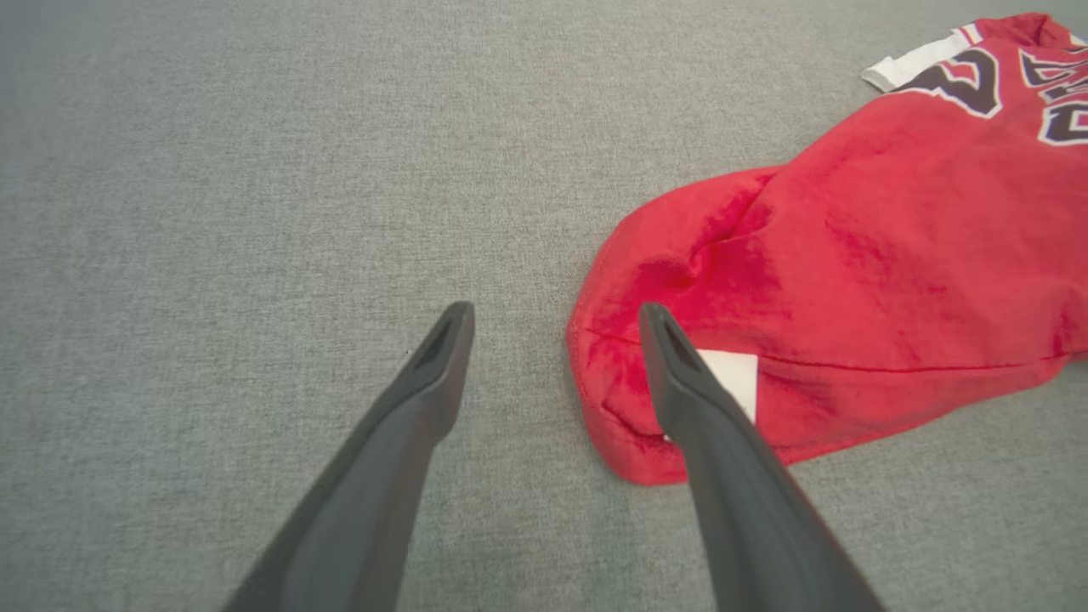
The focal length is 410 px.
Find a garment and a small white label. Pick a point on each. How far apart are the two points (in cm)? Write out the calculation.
Garment: pixel (874, 262), depth ≈ 13.7 cm
Small white label: pixel (734, 366), depth ≈ 12.8 cm
Difference in the image plane ≈ 6.2 cm
Depth difference = 13.7 − 12.8 = 0.9 cm
Straight-line distance = √(difference in the image plane² + depth difference²) = √(6.2² + 0.9²) = 6.3 cm
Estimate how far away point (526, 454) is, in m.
0.131
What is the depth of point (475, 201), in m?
0.167
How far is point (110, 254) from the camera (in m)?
0.145
